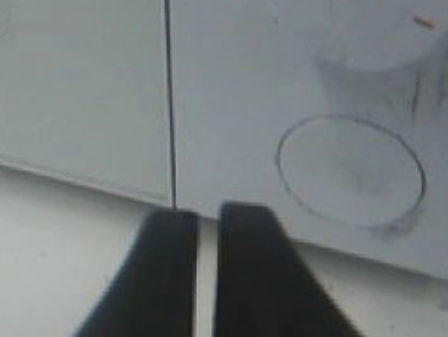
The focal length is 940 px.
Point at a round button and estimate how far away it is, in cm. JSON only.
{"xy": [352, 173], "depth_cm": 22.8}
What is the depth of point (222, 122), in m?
0.233
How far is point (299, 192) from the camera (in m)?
0.237
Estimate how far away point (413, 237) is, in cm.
23.3
